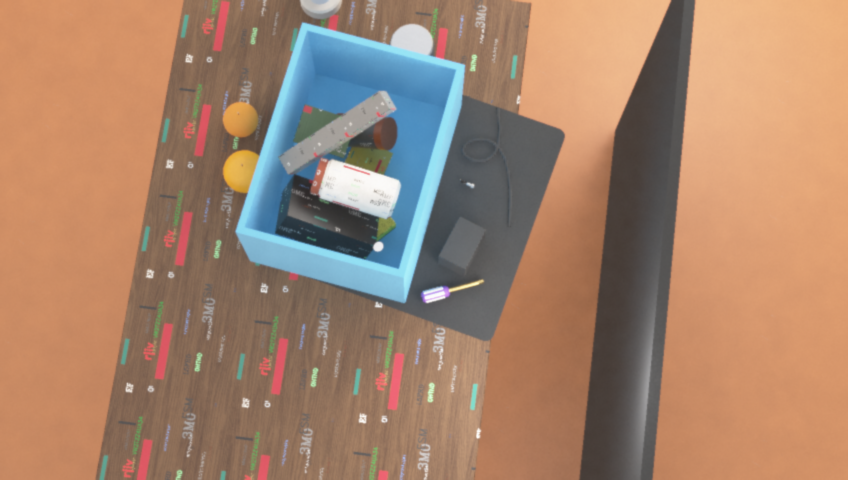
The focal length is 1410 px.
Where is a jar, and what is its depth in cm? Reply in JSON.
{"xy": [355, 188], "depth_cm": 246.3}
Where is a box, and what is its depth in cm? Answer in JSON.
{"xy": [324, 221], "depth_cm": 248.8}
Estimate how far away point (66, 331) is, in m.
3.323
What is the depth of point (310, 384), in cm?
257.3
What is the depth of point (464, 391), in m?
2.571
